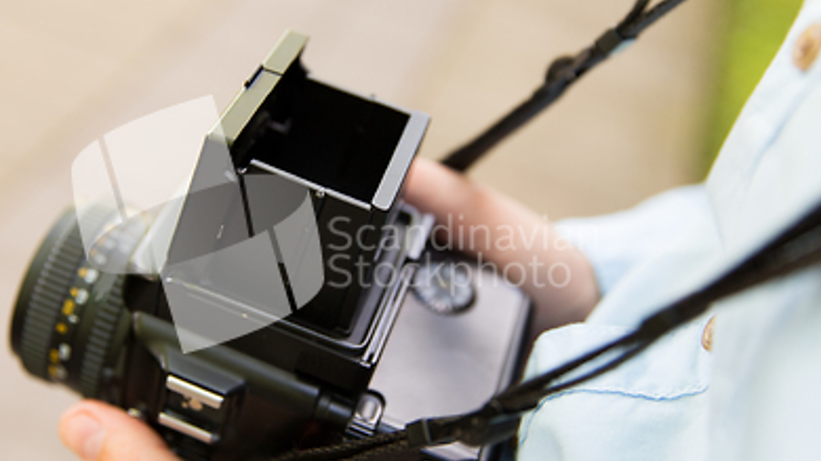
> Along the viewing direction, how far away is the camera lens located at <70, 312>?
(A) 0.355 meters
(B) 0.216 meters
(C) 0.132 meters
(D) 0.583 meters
(A) 0.355 meters
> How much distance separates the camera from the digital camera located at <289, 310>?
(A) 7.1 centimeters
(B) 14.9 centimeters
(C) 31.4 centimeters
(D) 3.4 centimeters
(C) 31.4 centimeters
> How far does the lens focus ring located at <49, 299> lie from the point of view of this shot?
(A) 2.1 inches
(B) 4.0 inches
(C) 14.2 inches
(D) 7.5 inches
(C) 14.2 inches
